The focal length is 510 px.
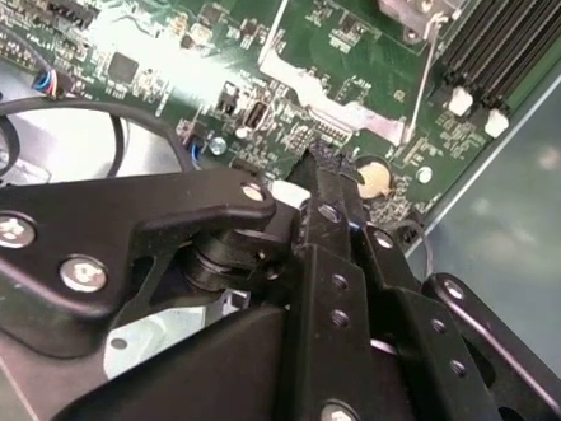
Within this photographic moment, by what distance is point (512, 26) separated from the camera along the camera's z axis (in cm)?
20.8

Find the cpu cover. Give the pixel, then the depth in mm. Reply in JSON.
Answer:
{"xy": [314, 93], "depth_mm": 219}

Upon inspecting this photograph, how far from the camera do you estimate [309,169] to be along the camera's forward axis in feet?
0.511

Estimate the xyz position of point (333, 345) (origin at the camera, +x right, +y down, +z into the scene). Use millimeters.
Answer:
(8, 20, 75)

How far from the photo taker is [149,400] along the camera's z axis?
61mm

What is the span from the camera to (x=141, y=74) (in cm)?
21.8

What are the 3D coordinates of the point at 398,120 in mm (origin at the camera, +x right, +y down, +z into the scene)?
(52, -40, 222)

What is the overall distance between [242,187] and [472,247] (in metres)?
0.142

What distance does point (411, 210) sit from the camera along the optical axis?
10.17 inches

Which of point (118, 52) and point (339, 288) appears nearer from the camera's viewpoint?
point (339, 288)

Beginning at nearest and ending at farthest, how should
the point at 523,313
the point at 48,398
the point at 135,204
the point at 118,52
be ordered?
the point at 48,398 < the point at 135,204 < the point at 523,313 < the point at 118,52

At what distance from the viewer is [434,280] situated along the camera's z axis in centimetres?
12.1

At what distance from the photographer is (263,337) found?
0.262 ft

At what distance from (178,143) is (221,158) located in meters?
0.032

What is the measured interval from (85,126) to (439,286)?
7.55 inches

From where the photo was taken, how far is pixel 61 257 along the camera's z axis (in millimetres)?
70

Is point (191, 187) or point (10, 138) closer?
point (191, 187)

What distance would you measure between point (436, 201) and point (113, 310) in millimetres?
214
